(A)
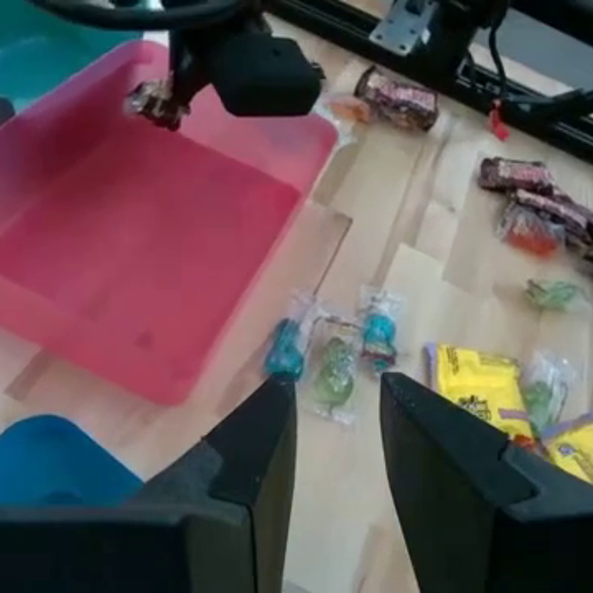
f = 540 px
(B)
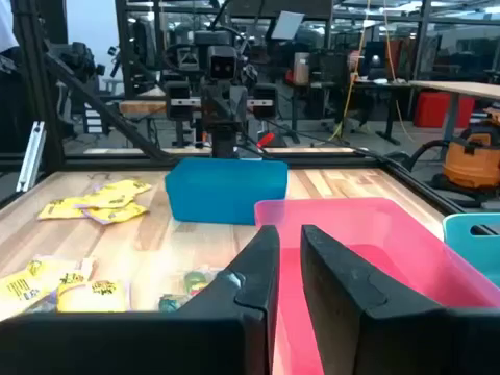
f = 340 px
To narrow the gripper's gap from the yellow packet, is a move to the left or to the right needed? left
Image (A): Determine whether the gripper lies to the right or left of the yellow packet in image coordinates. left
